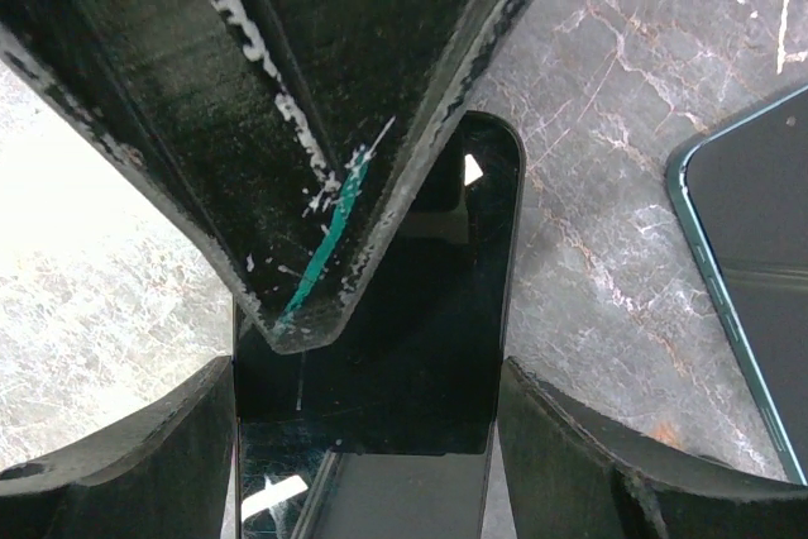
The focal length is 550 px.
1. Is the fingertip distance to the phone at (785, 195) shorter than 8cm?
No.
